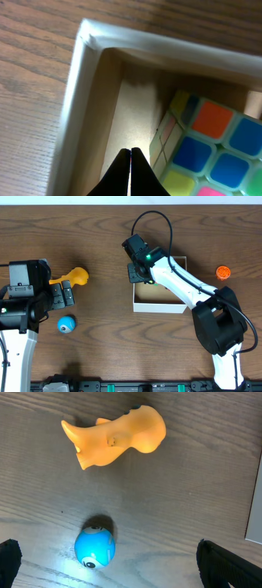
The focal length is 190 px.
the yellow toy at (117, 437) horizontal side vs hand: Right.
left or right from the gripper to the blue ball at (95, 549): Left.
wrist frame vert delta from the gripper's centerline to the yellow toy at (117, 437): 2 cm up.
